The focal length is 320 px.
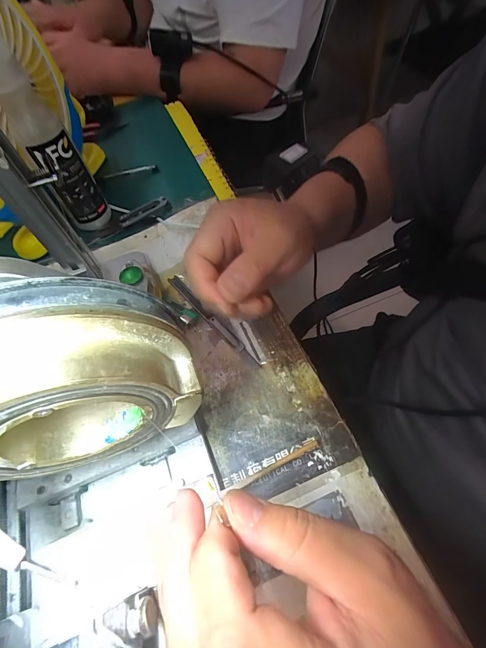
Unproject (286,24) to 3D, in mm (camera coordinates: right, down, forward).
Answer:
(78, -538, 571)

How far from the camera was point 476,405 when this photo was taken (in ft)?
0.855

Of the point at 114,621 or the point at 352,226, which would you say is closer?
the point at 114,621

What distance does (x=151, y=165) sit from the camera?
18.01 inches

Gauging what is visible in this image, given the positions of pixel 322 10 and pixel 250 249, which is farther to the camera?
pixel 322 10

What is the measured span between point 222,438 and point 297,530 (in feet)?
0.527

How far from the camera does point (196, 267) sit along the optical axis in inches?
8.00

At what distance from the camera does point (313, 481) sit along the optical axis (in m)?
0.255

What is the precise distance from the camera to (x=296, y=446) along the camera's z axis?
0.270 m

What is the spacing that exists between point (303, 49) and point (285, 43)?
0.475 feet

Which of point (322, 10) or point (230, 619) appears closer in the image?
point (230, 619)

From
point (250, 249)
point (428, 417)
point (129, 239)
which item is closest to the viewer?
point (250, 249)

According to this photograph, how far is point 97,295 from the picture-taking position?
12.9cm

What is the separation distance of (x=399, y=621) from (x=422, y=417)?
227 millimetres

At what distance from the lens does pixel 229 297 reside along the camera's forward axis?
0.201 metres

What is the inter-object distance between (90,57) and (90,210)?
0.404 m

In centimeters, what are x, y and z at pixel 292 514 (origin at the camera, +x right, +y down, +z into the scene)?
(2.0, 7.7, 12.8)

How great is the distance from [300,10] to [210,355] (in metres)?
0.666

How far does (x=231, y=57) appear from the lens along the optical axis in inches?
20.89

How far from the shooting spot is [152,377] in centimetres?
13.7

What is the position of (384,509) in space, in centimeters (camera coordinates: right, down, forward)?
(10.7, 14.1, 24.2)

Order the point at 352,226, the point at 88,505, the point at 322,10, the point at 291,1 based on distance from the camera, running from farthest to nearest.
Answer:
the point at 322,10
the point at 291,1
the point at 352,226
the point at 88,505

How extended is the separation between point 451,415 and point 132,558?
0.273 metres
